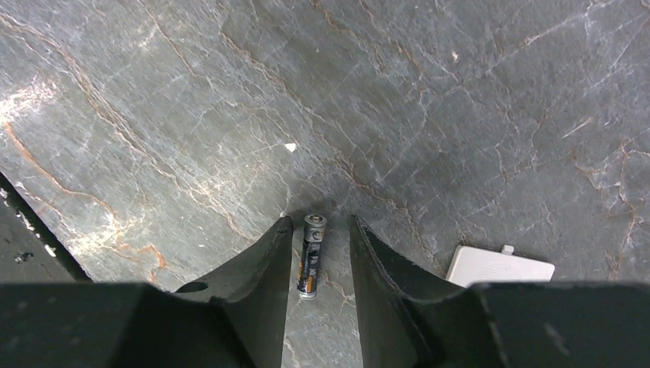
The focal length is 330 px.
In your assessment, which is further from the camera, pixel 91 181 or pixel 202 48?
pixel 91 181

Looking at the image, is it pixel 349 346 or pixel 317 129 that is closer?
pixel 317 129

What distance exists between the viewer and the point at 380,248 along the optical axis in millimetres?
102

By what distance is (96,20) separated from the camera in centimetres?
12.3

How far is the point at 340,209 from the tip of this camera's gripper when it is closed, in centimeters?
1.1

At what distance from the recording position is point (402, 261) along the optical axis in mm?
92

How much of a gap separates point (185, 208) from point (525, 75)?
15.4 centimetres

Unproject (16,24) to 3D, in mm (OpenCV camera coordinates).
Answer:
(-116, -60, 124)

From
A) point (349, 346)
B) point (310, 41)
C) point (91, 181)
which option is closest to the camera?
point (310, 41)

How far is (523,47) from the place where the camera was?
0.410 ft

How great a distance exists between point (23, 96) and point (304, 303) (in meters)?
0.15

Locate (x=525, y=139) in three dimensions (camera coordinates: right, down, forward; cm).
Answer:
(8.5, -1.9, 13.8)

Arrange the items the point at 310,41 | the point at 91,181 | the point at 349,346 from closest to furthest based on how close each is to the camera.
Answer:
the point at 310,41 → the point at 91,181 → the point at 349,346

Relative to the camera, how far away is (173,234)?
15.7 cm

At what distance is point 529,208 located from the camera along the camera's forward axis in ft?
0.49

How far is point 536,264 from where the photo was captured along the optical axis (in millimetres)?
158

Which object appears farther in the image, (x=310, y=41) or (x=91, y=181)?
(x=91, y=181)

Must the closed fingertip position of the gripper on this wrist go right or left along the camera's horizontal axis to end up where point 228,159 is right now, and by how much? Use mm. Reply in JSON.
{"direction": "left", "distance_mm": 40}

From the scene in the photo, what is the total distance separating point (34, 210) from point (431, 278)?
17.8cm

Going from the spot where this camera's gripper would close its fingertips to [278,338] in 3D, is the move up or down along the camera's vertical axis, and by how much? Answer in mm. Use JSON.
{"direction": "down", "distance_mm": 30}

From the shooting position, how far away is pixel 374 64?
12.8cm

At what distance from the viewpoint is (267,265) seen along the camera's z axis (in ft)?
0.29

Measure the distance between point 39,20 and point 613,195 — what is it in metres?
0.25

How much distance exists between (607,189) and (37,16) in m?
0.24

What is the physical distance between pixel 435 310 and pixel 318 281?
12.8 cm

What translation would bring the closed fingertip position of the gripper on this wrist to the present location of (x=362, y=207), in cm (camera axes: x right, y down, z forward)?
(1.9, -0.7, 0.1)

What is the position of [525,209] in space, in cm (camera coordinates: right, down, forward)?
(9.2, 1.1, 15.0)
